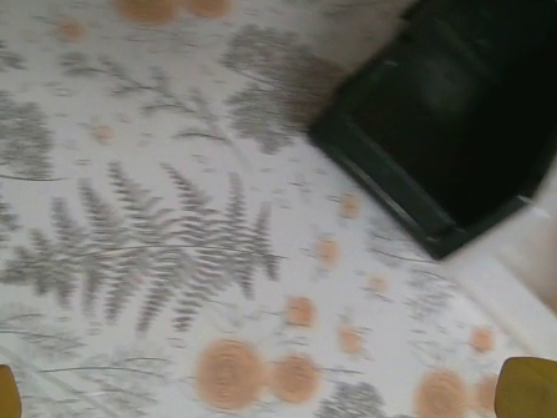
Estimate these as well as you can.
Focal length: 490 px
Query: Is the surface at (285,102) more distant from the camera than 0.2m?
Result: Yes.
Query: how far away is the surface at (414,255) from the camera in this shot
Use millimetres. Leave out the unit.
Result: 341
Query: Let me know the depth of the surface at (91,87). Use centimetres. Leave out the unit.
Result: 28.2
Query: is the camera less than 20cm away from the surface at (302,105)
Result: No.
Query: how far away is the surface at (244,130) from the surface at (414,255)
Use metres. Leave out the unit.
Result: 0.144
